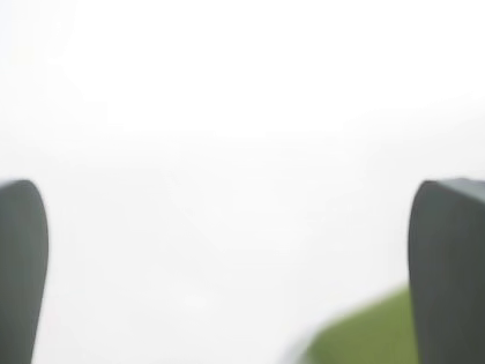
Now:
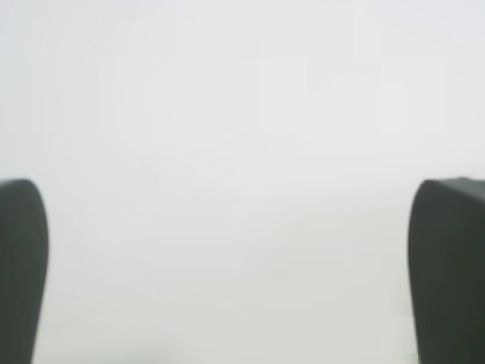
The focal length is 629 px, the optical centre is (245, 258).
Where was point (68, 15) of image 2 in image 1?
out of view
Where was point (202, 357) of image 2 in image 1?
out of view
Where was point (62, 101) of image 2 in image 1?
out of view
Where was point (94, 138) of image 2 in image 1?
out of view
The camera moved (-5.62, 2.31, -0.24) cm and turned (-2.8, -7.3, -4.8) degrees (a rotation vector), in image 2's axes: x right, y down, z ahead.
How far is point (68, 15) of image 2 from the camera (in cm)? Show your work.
Match in image 1: out of view, so can't triangulate
Depth by eye ~ 26.5 cm
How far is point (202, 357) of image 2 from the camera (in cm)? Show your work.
Match in image 1: out of view, so can't triangulate
Depth by eye ~ 21.4 cm
